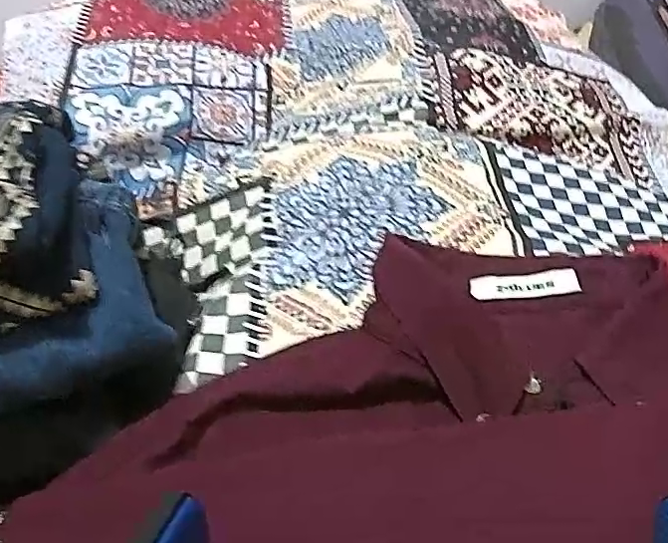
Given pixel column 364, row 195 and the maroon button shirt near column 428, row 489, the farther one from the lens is pixel column 364, row 195.
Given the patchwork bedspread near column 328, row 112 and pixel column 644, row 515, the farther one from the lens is the patchwork bedspread near column 328, row 112.
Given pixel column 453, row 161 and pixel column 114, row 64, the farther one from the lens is pixel column 114, row 64.
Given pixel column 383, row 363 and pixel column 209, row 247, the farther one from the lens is pixel column 209, row 247.
